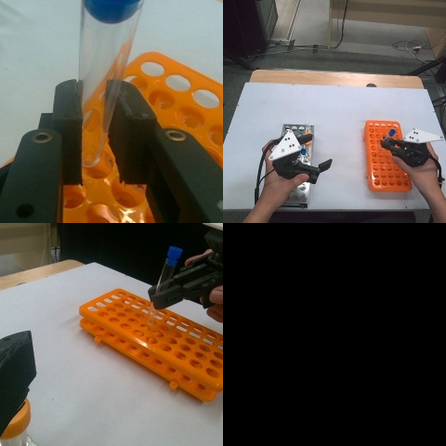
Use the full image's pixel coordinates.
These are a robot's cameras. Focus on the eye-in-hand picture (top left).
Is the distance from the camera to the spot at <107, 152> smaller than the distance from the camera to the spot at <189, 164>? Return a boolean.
false

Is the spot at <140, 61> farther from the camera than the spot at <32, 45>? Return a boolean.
false

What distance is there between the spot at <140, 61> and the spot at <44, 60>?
about 4.6 inches

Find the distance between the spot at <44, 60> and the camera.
about 10.3 inches

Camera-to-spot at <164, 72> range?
about 7.6 inches

